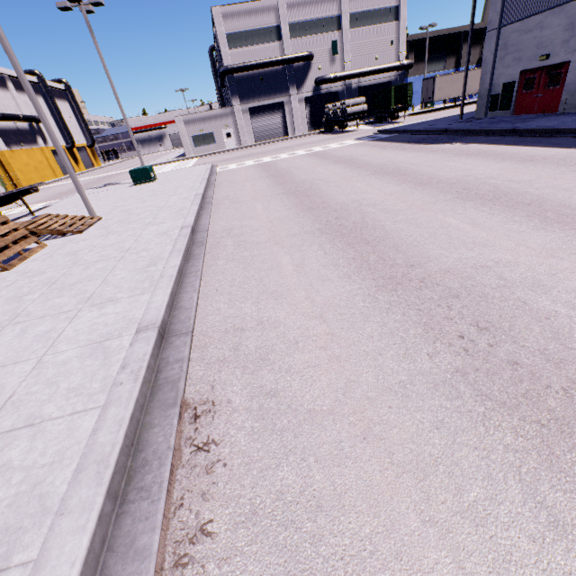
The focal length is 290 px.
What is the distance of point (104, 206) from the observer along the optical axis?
1436 centimetres

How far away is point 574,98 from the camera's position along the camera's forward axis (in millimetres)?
15305

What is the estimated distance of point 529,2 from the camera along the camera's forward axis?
16250 millimetres

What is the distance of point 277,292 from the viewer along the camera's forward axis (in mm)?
4887

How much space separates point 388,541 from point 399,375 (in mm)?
1439

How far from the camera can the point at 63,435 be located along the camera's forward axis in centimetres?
275

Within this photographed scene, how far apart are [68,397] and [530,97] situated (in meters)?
25.8

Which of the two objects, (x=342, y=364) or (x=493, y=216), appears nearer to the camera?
(x=342, y=364)

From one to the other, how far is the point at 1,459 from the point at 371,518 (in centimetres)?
327

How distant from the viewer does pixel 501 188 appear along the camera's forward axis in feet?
24.9

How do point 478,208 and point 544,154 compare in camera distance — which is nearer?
point 478,208

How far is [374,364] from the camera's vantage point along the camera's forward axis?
321 cm

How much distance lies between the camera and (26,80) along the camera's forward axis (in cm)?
984

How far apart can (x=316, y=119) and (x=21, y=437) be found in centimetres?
4773

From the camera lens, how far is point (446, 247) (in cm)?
529

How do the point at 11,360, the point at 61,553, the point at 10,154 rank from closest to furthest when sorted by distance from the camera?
1. the point at 61,553
2. the point at 11,360
3. the point at 10,154

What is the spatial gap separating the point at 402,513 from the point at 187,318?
12.0 ft

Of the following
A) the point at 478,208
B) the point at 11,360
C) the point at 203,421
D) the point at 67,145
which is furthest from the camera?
the point at 67,145

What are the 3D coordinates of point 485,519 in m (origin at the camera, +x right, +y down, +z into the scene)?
(1.31, 1.54, 1.92)

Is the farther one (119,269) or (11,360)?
(119,269)

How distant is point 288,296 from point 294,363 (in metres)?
1.51

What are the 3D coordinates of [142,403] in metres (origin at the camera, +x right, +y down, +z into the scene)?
(-1.57, 1.25, 3.11)

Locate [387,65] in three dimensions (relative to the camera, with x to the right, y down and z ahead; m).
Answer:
(13.53, -30.31, 39.19)
